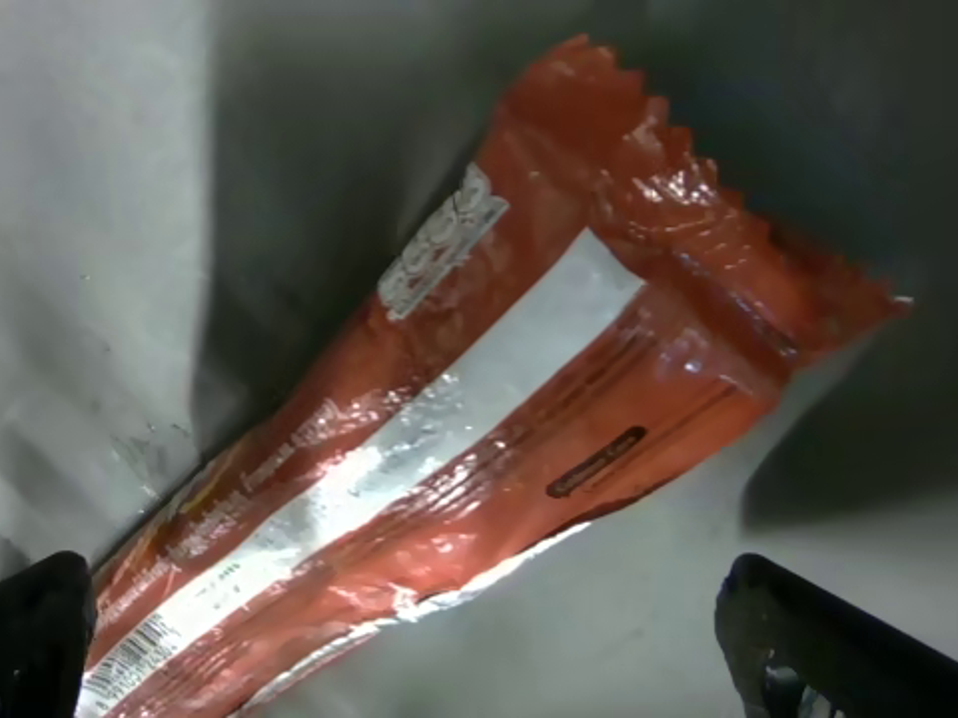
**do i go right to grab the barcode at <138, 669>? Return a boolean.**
False

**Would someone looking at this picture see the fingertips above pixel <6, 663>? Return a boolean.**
True.

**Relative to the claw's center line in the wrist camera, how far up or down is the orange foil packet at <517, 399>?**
Up by 1.3 inches.

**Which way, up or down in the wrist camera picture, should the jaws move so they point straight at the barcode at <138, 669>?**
Down.

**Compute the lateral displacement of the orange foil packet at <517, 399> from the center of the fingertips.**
Right by 0.6 inches.

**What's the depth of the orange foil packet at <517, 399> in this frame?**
3.0 inches.

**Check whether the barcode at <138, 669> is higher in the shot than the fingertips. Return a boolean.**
False.

